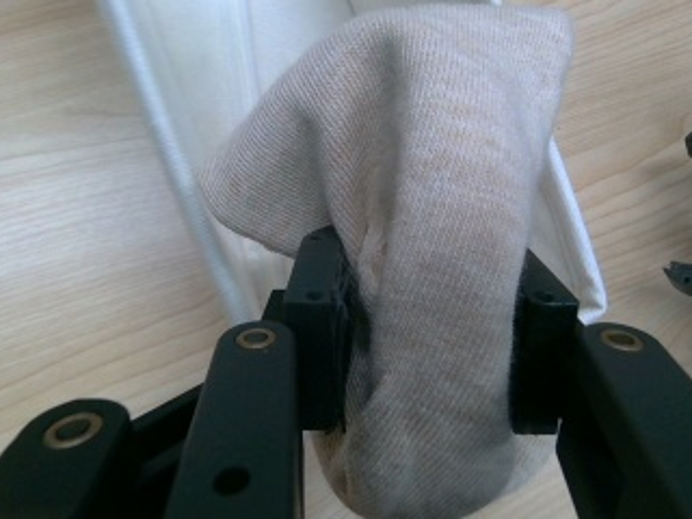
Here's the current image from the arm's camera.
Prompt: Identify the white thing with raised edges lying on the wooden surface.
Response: It looks like an open white box or tray.

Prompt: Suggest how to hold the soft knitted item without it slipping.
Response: Pinch it firmly across the middle.

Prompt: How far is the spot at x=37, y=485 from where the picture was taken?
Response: About 5 centimeters.

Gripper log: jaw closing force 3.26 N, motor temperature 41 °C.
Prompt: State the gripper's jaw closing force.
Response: 3.26 N

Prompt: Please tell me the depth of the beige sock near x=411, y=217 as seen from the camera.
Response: About 8 centimeters.

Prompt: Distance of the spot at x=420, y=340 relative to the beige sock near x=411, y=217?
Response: About 2 centimeters.

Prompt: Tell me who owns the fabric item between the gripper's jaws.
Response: I can't tell who owns it from the photo.

